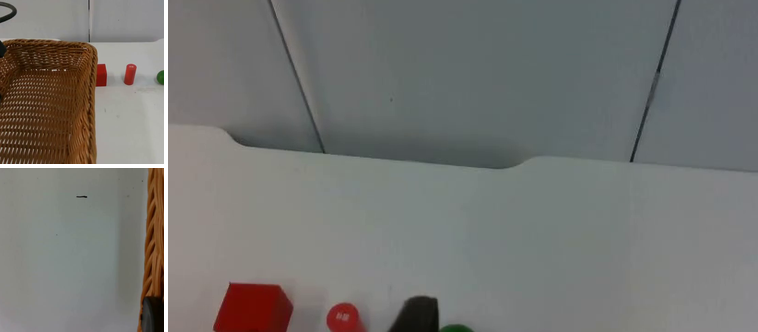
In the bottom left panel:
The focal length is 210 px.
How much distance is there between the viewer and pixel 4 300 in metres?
0.260

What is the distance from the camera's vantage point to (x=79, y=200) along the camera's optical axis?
26.4 cm

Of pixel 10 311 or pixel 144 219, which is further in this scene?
pixel 144 219

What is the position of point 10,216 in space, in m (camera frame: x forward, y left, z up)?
(0.238, 0.081, 0.038)

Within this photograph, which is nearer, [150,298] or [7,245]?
[150,298]

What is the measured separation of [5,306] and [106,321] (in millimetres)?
156

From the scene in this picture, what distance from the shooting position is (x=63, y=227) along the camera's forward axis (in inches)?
10.41

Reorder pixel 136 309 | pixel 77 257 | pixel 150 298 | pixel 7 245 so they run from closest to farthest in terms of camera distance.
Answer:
pixel 150 298
pixel 7 245
pixel 77 257
pixel 136 309

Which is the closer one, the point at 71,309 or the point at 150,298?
the point at 150,298

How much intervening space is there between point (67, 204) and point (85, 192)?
28 millimetres

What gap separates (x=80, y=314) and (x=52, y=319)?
0.043 meters

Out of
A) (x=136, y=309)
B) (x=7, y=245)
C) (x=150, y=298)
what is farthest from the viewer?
(x=136, y=309)

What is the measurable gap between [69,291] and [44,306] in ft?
0.128

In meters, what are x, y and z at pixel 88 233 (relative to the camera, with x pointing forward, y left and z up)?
(0.280, -0.009, 0.023)

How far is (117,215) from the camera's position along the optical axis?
289 mm

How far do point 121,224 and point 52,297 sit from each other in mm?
139

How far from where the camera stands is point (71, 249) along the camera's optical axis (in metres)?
0.276

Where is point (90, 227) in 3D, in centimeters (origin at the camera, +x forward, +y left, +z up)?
(27.9, -1.2, 3.0)

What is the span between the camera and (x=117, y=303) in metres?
0.330

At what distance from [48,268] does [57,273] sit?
0.014 metres

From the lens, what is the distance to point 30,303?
274 mm

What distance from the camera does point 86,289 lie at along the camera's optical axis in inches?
11.85

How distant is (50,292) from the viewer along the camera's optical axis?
0.281 meters
